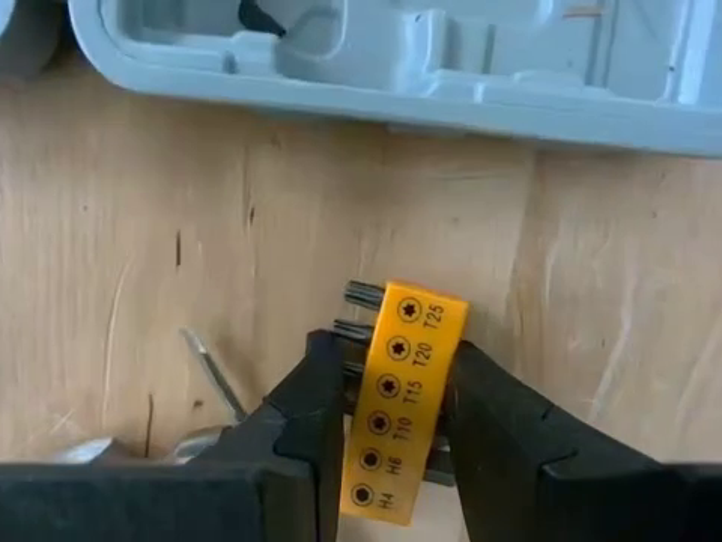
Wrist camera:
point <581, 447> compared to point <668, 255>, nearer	Point <581, 447>
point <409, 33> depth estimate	0.091 meters
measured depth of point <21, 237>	0.100 meters
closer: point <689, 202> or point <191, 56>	Point <191, 56>
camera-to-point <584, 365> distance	0.106 meters
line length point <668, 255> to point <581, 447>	0.062 meters
